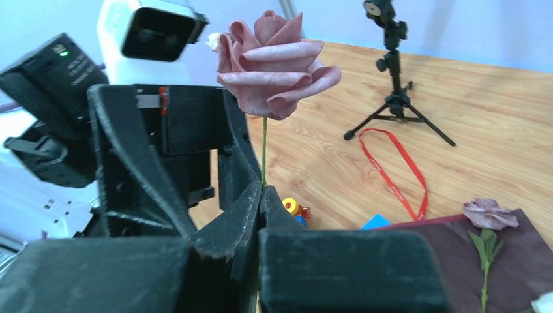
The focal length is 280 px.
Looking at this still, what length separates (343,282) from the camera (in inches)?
1.20

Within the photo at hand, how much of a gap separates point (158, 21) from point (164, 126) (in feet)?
0.215

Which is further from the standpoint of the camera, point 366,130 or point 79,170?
point 366,130

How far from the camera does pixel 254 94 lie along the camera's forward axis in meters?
0.111

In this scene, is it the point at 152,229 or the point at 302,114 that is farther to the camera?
the point at 302,114

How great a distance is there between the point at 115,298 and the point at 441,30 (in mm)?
725

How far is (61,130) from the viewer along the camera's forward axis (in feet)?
0.731

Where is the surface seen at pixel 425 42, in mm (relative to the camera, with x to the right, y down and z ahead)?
(346, -256, 632)

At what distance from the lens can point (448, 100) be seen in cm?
53.4

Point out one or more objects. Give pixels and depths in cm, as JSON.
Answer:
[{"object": "purple rose", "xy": [489, 214], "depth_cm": 34.4}]

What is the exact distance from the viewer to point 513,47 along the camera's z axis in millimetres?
509

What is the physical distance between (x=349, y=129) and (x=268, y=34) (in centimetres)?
50.7

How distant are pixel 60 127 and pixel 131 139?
0.113m

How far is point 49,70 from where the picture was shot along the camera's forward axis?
0.636ft

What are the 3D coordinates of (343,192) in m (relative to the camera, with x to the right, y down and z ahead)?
(0.123, 0.067, 0.495)

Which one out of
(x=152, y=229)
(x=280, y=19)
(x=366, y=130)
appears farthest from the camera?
(x=366, y=130)

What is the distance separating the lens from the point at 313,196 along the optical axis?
514 mm

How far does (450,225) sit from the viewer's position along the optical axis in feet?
1.250
